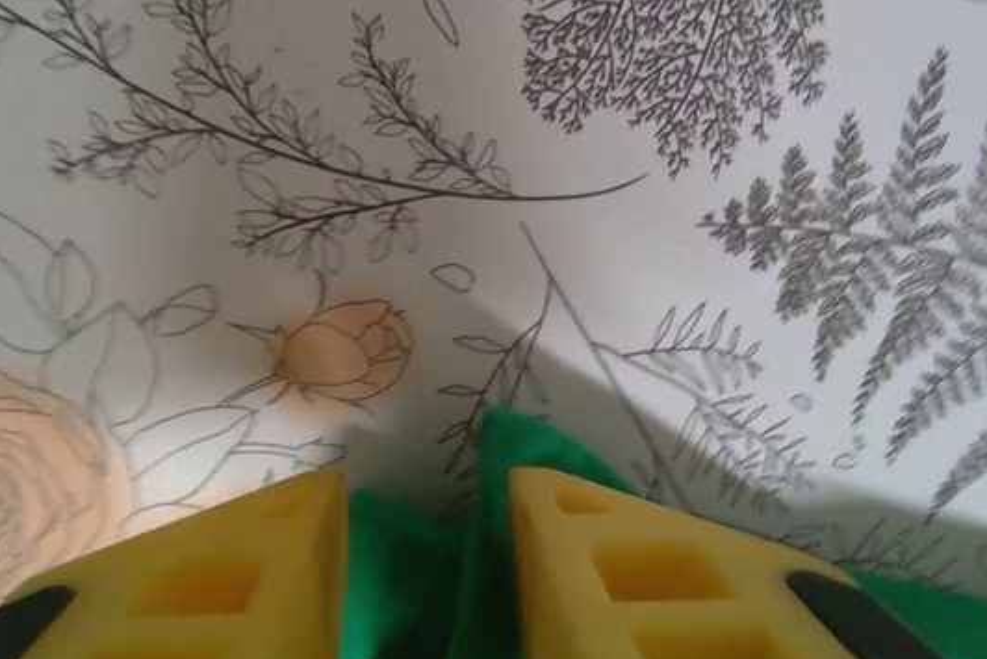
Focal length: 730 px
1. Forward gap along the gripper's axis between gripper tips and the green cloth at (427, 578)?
0.7 centimetres
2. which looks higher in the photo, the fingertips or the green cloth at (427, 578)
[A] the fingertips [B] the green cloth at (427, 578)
A
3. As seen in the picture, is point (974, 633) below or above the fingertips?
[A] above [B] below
B
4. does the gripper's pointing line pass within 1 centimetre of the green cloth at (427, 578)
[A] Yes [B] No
B
